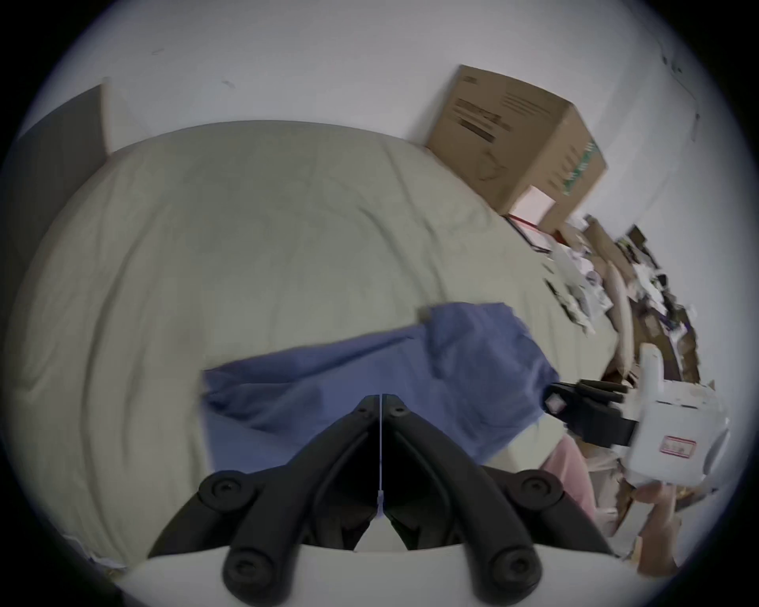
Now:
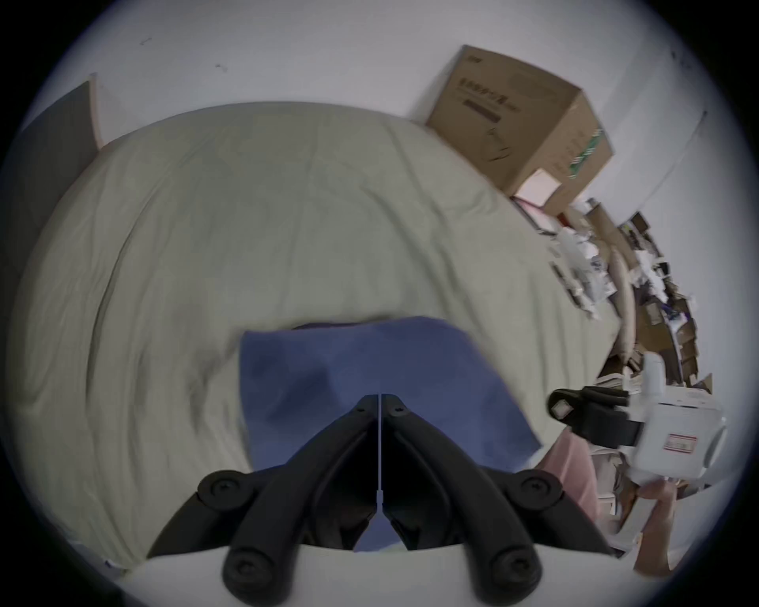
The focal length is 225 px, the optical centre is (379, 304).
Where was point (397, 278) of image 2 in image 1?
[388, 294]
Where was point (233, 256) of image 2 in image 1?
[231, 269]
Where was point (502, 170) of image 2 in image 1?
[496, 189]
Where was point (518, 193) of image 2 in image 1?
[512, 211]
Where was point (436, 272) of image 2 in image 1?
[428, 289]
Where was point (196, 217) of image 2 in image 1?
[198, 230]
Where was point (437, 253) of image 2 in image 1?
[429, 271]
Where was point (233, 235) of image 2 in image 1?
[233, 248]
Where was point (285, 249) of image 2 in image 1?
[281, 264]
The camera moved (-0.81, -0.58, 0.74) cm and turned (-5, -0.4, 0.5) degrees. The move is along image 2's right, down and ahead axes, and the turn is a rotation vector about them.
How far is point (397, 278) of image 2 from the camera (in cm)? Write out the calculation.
Match in image 1: (388, 294)
Lens distortion: small
Without the rotation = (388, 294) rotated by (5, 0.4, -0.5) degrees = (389, 274)
Disparity in x = 389 - 397 = -8 px, too small to triangulate
Depth ≈ 27.8 cm
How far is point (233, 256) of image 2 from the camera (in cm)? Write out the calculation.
Match in image 1: (231, 269)
Lens distortion: too large to triangulate
Depth ≈ 22.1 cm
